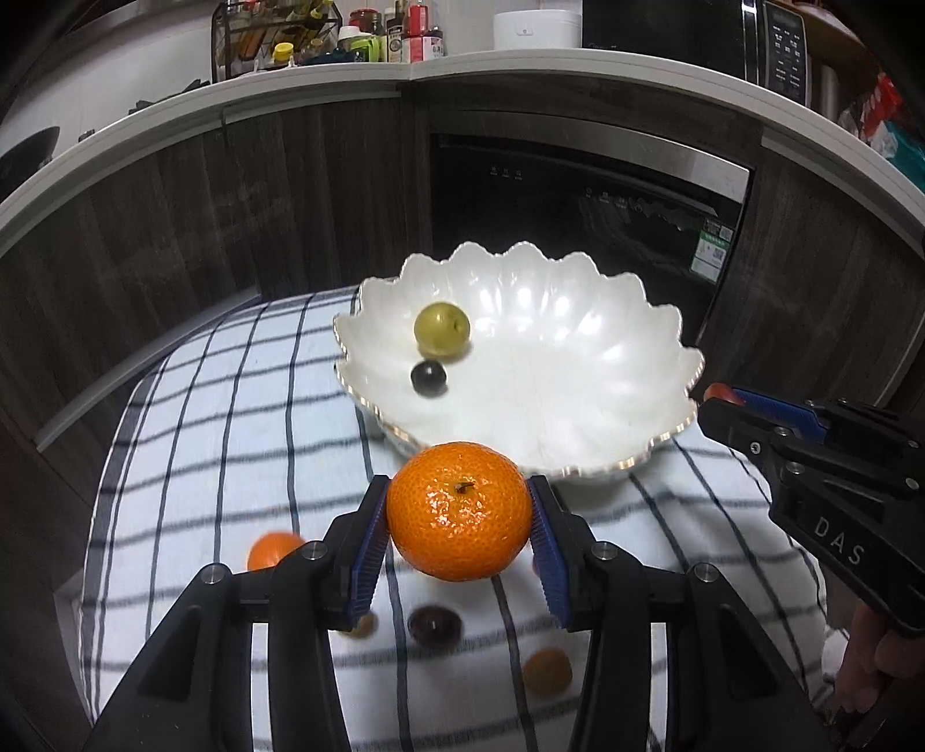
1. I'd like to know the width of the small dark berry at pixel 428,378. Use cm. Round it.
Looks like 3 centimetres.
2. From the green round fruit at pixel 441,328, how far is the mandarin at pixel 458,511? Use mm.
Roughly 220 millimetres in a straight line.
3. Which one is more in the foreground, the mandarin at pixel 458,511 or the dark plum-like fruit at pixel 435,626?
The mandarin is in front.
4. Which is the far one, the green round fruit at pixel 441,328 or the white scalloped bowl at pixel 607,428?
The green round fruit, it's more distant.
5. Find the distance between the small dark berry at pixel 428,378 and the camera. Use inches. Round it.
I'd say 11 inches.
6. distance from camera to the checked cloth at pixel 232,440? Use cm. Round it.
Maybe 25 centimetres.
